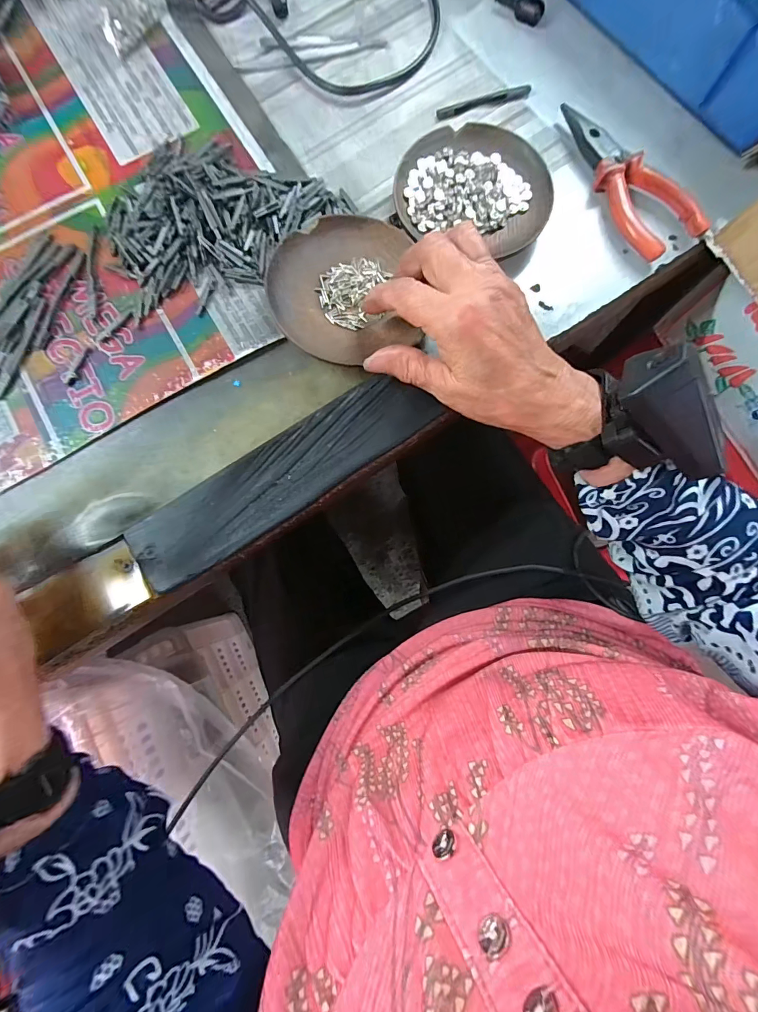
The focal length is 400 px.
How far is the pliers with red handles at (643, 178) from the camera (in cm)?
30.3
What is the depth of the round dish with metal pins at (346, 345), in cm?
27.5
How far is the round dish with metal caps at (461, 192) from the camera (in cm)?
29.8
